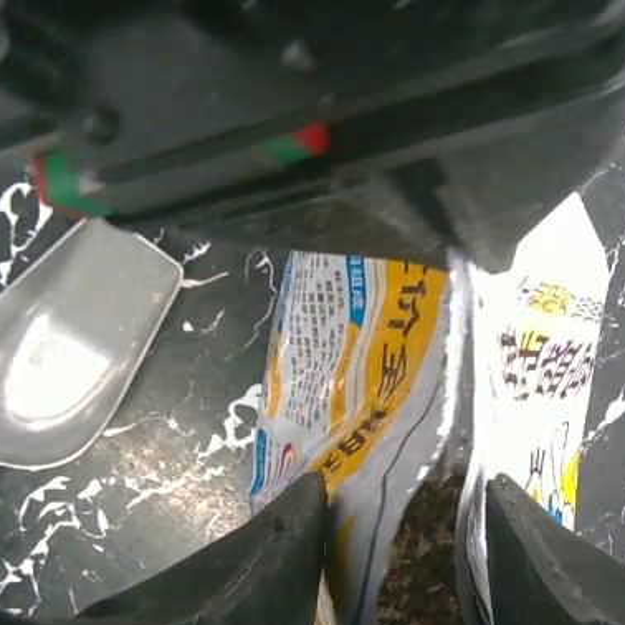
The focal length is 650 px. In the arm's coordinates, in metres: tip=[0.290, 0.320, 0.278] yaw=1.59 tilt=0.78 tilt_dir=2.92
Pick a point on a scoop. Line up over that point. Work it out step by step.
Scoop: at (37, 372)
Where the gripper would land: (311, 391)
Gap right in the image ≈ -0.153 m
Gap up in the image ≈ 0.015 m
Image right, in the arm's axes = (cos(yaw), sin(yaw)) = (cos(1.59), sin(1.59)) = (-0.019, 1.000)
Image up, in the arm's axes = (-sin(yaw), cos(yaw)) = (-1.000, -0.019)
Move = gap right × image right + gap up × image up = -0.153 × (-0.019, 1.000) + 0.015 × (-1.000, -0.019) = (-0.012, -0.153) m
New position = tip + move = (0.290, 0.320) + (-0.012, -0.153) = (0.278, 0.167) m
Distance to move = √((-0.012)² + (-0.153)²) = 0.153 m
Lined up before moving (within 0.02 m)? 0.153 ≥ 0.02, so no
